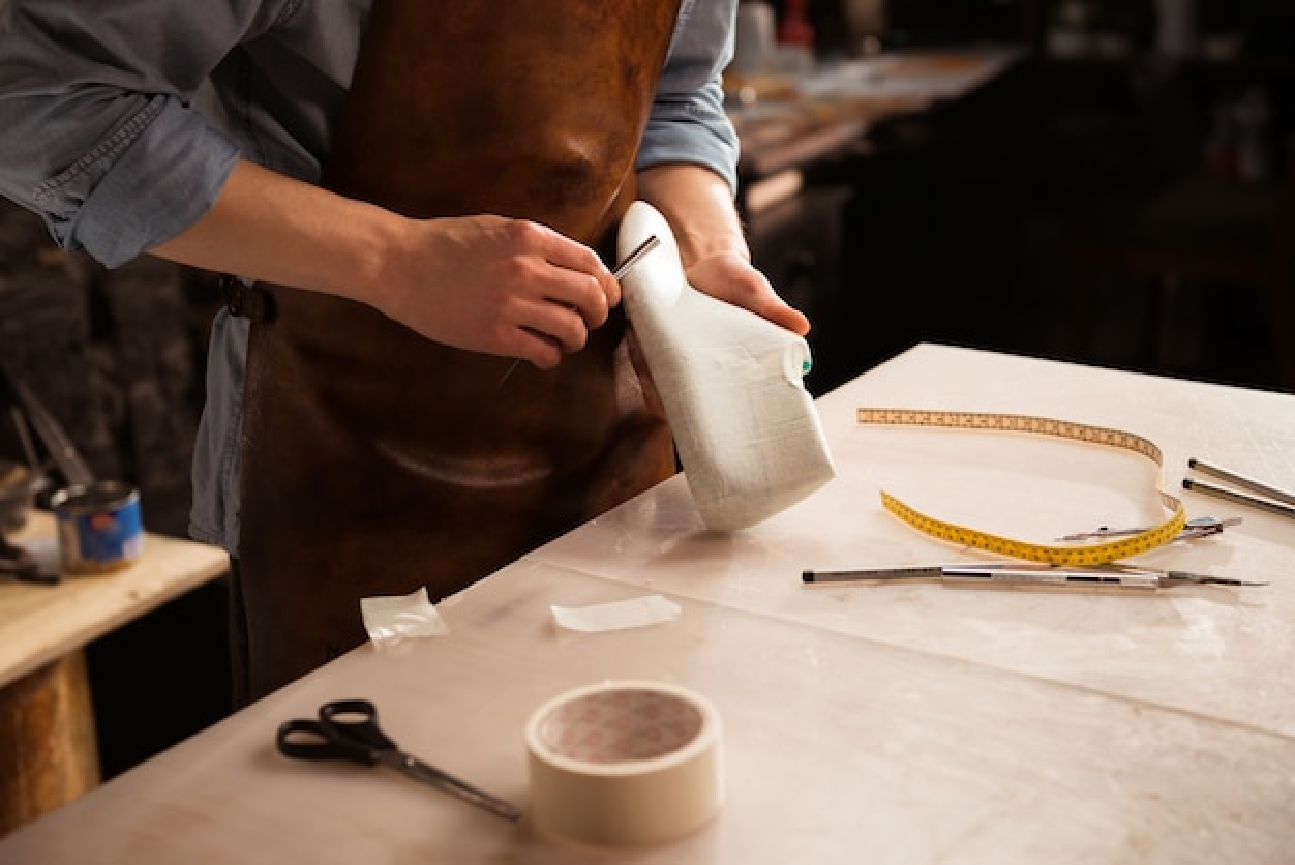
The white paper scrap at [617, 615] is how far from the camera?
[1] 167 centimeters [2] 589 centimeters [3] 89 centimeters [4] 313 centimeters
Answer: [1] 167 centimeters
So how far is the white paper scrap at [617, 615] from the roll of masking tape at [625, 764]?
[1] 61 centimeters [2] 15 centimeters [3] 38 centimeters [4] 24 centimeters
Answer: [4] 24 centimeters
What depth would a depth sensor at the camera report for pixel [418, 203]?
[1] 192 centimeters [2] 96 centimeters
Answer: [1] 192 centimeters
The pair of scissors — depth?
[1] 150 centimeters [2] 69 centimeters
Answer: [1] 150 centimeters
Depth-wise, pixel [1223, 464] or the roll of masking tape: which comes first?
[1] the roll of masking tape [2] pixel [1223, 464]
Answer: [1] the roll of masking tape
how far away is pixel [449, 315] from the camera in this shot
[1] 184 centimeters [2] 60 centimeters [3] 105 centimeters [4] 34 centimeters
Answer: [1] 184 centimeters
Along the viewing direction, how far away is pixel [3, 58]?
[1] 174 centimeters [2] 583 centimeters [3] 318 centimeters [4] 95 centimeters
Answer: [1] 174 centimeters
